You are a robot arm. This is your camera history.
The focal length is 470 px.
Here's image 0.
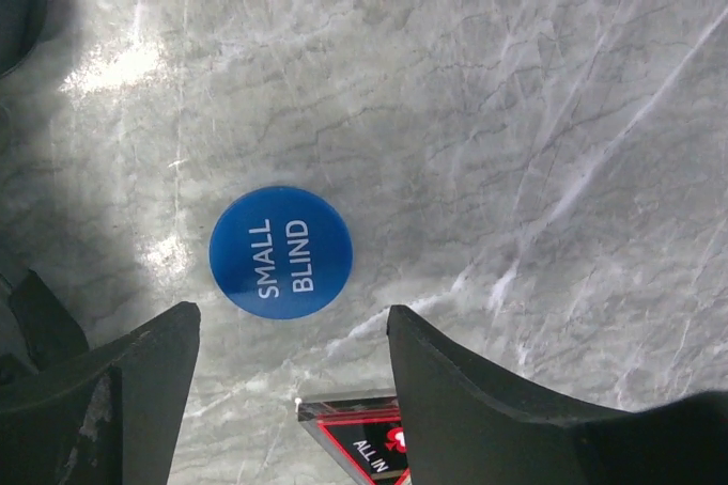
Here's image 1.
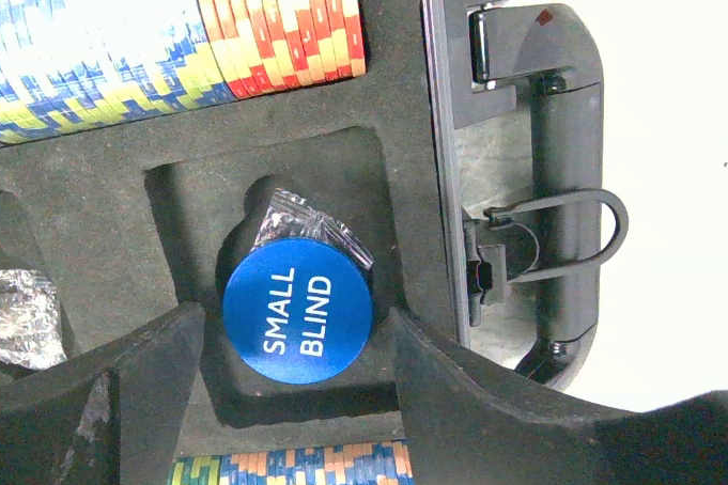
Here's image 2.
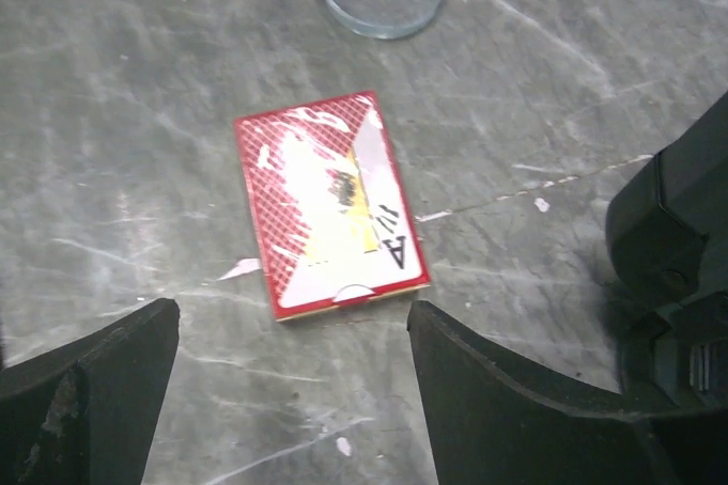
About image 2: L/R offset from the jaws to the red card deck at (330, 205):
right 15 millimeters
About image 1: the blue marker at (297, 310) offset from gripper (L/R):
right 2 millimeters
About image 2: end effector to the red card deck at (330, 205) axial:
60 millimeters
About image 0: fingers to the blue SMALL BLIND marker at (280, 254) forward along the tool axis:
20 millimeters
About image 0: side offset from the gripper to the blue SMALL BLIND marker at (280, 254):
left 4 millimeters
